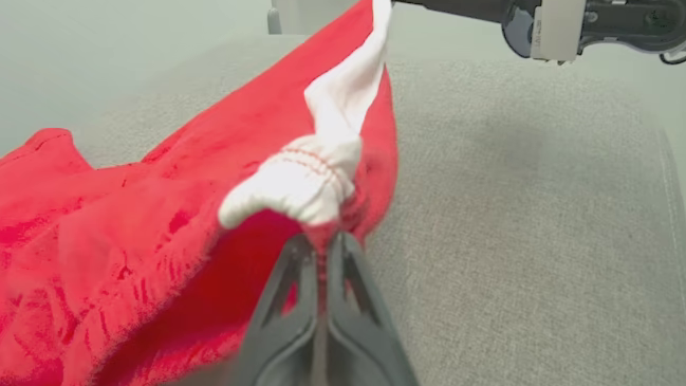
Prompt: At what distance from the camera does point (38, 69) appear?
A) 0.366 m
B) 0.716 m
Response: B

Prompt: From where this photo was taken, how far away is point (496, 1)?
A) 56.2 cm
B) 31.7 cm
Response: B

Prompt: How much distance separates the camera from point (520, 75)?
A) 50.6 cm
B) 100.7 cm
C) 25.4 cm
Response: A

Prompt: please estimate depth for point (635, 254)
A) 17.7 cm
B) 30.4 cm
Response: B

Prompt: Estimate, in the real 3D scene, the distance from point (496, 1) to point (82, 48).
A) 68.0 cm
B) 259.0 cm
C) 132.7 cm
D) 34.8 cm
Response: A

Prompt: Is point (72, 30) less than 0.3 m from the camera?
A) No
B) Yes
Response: A

